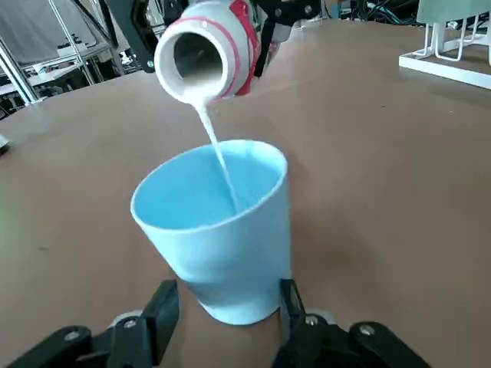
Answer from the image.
With the gripper as reference, the bottle at (207, 58) sits to the left.
To aim the arm at the thin white stream at (219, 154), jog it 1cm left and 7cm up.
Looking through the camera, the bottle at (207, 58) is about 15cm away.
